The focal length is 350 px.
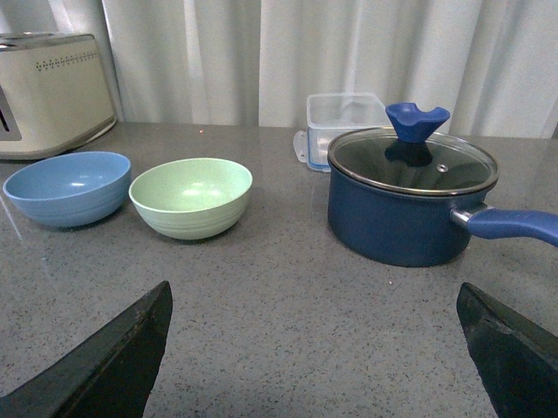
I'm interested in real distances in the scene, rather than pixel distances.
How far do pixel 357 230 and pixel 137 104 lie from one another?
620 mm

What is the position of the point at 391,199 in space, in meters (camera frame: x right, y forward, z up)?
(0.099, 0.309, 0.012)

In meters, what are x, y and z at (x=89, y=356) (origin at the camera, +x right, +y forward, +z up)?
(-0.038, 0.069, -0.029)

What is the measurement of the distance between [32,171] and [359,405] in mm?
450

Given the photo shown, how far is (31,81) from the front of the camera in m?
0.519

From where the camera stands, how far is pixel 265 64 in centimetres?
68.0

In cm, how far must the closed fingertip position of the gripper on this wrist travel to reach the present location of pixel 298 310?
20.9

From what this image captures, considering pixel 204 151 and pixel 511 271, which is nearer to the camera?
pixel 511 271

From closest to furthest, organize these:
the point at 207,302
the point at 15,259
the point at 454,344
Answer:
the point at 454,344 → the point at 207,302 → the point at 15,259

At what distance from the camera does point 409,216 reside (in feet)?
1.024

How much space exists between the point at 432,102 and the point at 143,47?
58.6 cm

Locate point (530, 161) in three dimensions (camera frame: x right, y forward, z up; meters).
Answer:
(0.428, 0.586, 0.088)

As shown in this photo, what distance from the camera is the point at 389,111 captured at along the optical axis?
0.347 meters

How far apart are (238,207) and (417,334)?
0.207 meters

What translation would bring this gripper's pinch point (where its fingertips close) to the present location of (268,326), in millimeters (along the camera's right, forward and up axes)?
(-16, 185, -70)

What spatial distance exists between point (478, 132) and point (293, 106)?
0.391 m

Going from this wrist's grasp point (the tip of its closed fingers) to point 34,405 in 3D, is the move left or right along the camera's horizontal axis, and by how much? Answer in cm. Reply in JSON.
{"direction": "left", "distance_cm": 4.9}

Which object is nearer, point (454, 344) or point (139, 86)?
point (454, 344)

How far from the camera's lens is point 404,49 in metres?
0.659

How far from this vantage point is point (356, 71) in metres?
0.667

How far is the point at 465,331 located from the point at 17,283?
0.385 metres

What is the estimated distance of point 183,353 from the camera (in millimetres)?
263

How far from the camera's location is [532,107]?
2.200ft

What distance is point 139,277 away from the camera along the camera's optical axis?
33.7cm

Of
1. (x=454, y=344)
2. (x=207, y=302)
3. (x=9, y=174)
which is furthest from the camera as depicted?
(x=9, y=174)

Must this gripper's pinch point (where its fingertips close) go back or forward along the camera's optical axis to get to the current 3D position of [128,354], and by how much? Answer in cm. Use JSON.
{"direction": "back", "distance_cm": 2.5}

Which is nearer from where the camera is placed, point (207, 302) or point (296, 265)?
point (207, 302)
